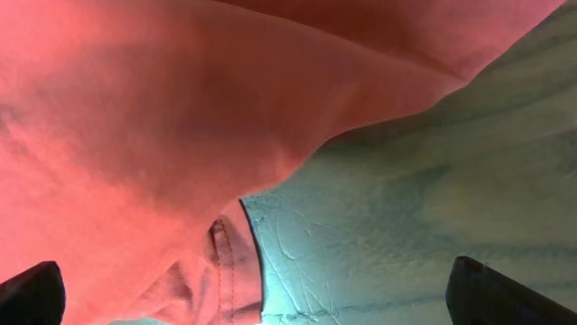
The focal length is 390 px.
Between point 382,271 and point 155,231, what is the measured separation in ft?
0.327

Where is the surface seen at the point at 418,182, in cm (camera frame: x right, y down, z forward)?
(5.4, 0.8, 16.9)

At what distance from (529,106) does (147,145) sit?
15.9cm

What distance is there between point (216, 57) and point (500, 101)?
0.118 metres

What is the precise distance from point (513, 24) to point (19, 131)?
0.214 meters

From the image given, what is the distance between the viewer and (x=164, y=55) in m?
0.161

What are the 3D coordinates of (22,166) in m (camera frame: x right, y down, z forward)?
(-0.121, 0.002, 0.166)

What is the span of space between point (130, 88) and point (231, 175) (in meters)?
0.058

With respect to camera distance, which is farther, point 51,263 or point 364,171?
point 364,171

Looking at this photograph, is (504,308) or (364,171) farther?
(364,171)

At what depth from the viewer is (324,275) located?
0.567 ft

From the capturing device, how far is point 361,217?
17.0 centimetres

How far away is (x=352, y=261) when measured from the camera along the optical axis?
0.172 m

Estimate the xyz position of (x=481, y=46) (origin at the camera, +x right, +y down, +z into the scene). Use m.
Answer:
(0.077, -0.047, 0.163)

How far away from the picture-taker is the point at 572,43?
163mm

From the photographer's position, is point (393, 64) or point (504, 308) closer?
point (504, 308)

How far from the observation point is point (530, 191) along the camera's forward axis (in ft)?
0.556

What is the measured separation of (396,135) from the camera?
167 millimetres

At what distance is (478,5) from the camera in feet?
0.522

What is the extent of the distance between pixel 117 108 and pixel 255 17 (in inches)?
2.81

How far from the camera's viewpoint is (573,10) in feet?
0.530
